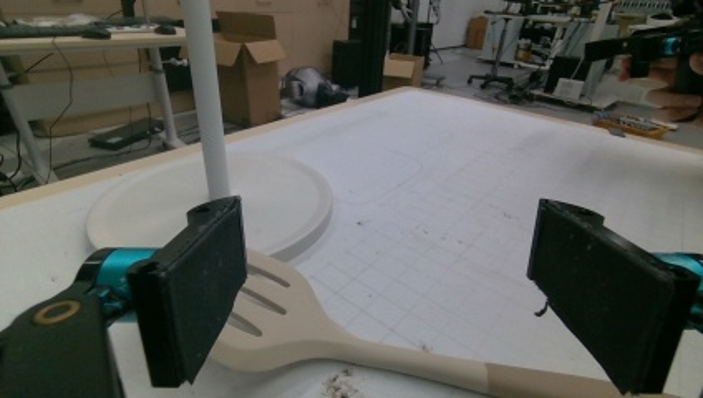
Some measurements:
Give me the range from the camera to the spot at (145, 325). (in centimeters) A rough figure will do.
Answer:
6
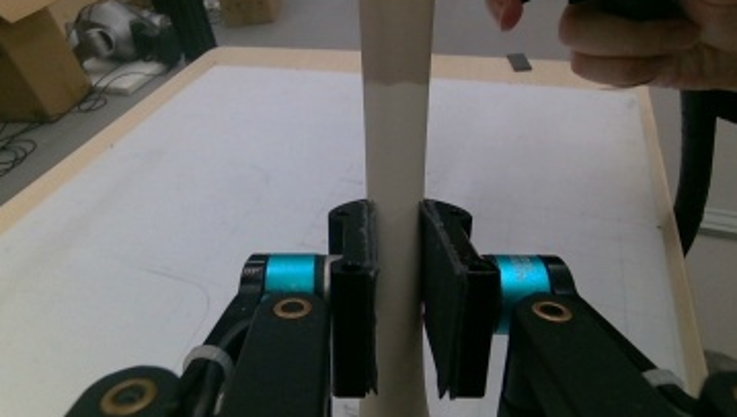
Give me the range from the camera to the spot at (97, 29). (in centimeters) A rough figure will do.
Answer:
207
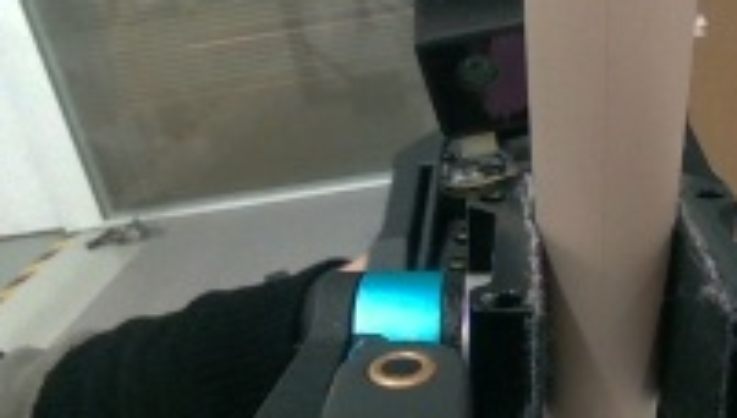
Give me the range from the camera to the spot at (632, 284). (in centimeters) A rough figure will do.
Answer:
8
